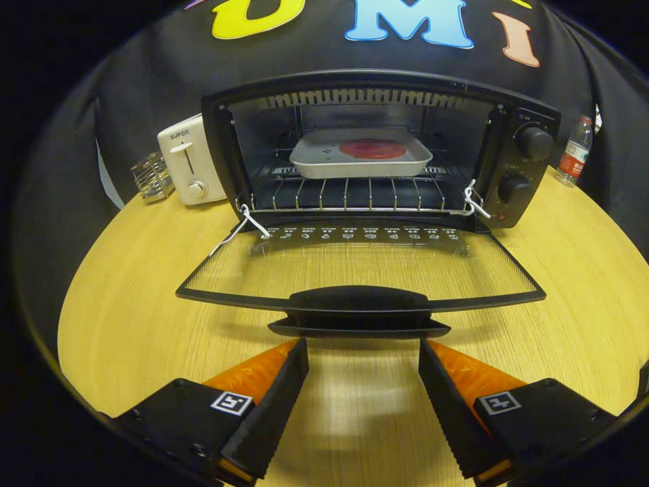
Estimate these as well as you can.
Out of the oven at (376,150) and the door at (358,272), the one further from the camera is the oven.
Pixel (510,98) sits 5 in from the camera.
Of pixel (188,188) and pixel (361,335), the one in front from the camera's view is pixel (361,335).
